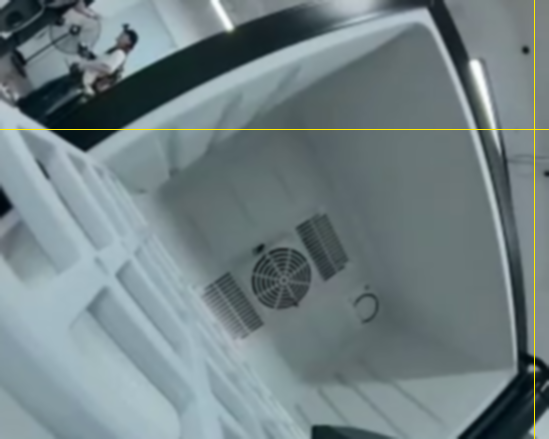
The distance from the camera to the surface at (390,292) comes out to 40.3 centimetres.
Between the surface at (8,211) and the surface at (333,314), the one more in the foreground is the surface at (8,211).
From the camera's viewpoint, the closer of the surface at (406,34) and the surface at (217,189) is the surface at (406,34).
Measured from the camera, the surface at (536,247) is 183.5 centimetres away.
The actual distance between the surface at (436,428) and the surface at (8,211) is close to 40.2 centimetres.
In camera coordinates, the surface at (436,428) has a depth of 24.3 centimetres.
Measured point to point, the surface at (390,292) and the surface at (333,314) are 9.0 centimetres apart.
